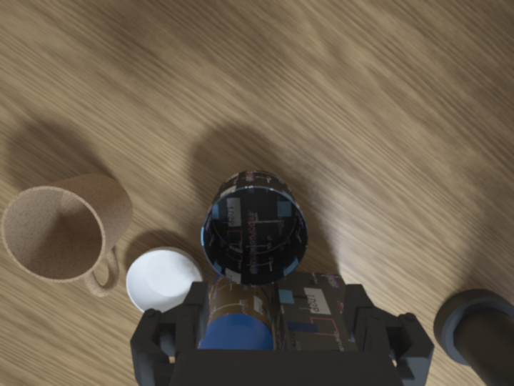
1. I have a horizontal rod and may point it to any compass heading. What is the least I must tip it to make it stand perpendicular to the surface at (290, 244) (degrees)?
0 deg
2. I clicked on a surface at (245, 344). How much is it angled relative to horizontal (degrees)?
59 deg
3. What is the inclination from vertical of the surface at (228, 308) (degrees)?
0 deg
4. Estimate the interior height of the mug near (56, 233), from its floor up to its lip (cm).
7.3 centimeters
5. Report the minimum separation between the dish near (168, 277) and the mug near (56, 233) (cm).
0.7 centimeters
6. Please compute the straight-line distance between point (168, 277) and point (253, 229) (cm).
11.0 centimeters
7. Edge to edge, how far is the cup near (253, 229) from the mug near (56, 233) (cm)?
7.8 centimeters
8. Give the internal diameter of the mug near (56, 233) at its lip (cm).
7.8 centimeters
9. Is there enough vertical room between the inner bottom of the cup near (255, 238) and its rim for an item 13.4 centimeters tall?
no
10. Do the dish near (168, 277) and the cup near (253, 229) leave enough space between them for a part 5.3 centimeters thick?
no
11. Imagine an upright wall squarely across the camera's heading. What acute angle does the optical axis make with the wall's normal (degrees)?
76 deg
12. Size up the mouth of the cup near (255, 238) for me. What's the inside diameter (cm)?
8.7 centimeters
